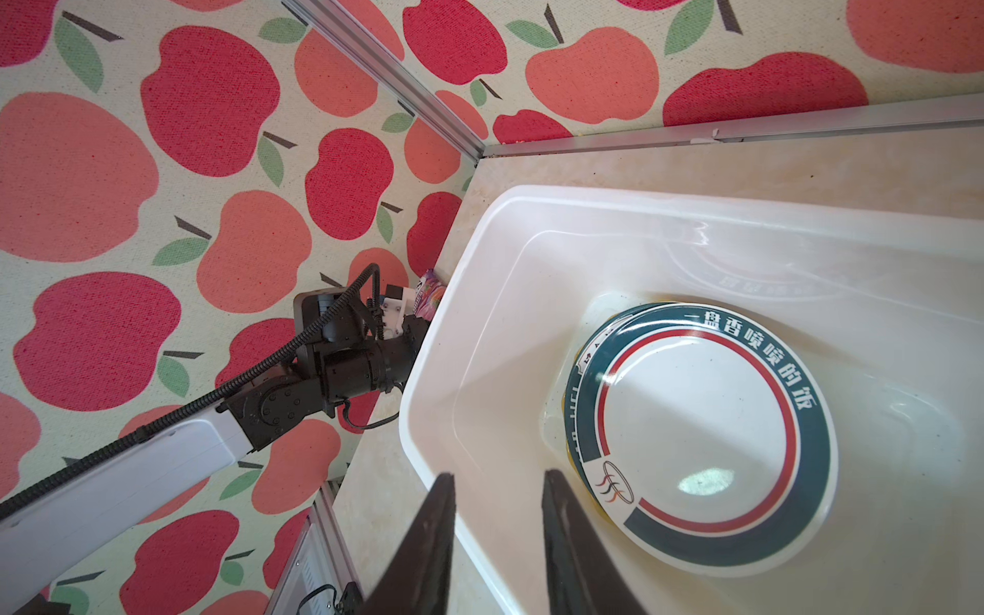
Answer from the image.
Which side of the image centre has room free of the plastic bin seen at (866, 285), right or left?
Left.

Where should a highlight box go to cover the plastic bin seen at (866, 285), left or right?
Right.

